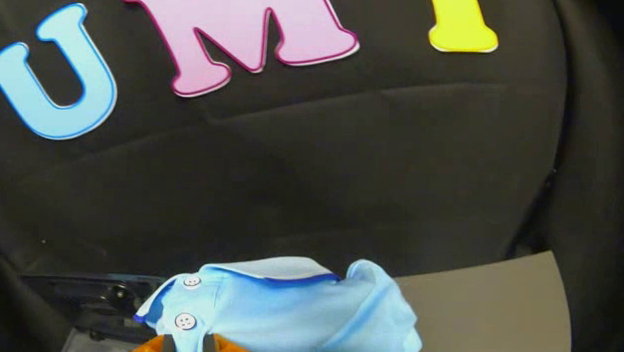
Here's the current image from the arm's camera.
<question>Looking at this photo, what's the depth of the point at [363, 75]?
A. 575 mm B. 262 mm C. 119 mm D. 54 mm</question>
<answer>A</answer>
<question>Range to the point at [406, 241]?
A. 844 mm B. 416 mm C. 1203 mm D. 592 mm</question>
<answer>A</answer>
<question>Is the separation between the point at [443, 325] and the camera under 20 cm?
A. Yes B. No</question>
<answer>B</answer>
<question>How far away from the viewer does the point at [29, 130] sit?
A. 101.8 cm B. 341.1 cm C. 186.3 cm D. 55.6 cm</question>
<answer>D</answer>
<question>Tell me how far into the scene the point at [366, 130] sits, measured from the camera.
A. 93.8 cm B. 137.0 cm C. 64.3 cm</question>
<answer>C</answer>
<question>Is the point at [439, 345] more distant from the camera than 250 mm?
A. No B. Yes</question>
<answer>B</answer>
